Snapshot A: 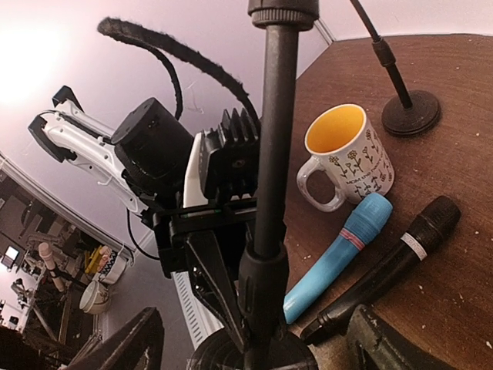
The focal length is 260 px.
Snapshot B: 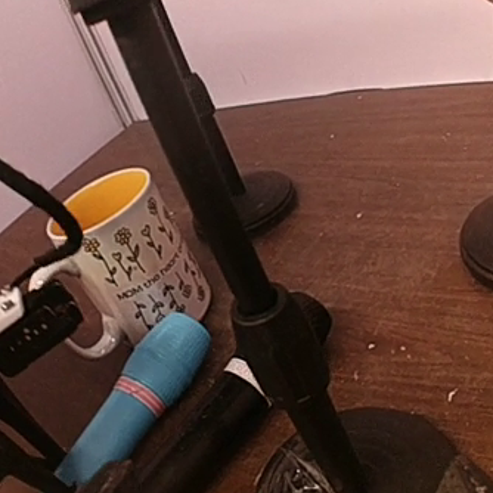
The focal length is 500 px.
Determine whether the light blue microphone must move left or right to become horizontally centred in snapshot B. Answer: Right
